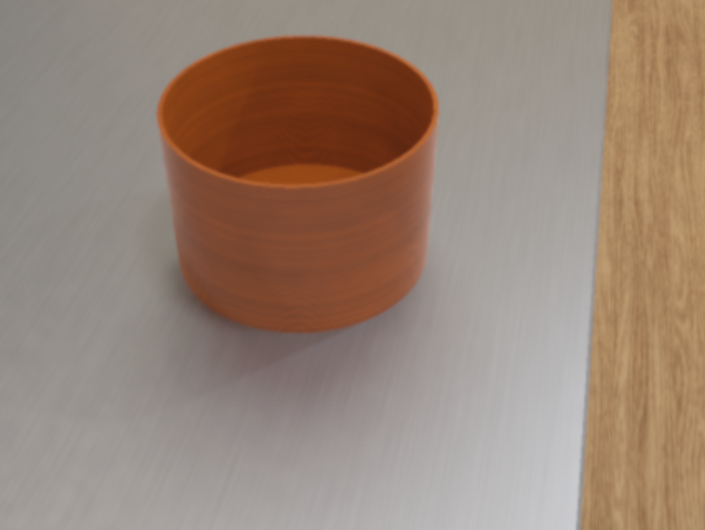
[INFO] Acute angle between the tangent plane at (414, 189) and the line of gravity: 1 deg
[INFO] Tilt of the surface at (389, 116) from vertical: 1 deg
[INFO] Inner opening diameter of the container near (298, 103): 133 millimetres
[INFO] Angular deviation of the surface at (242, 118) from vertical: 1 deg
